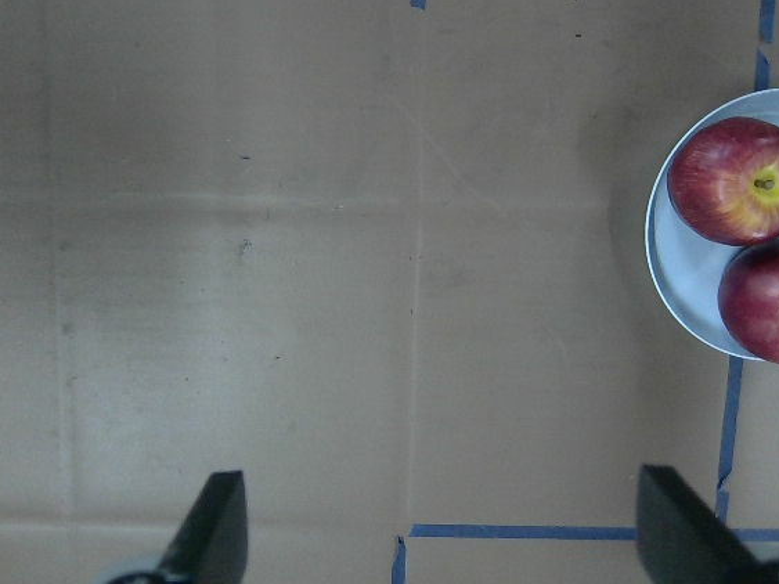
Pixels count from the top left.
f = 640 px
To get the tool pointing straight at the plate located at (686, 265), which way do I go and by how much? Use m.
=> 0.190 meters right; 0.021 meters up.
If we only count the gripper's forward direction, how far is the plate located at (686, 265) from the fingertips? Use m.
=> 0.288 meters.
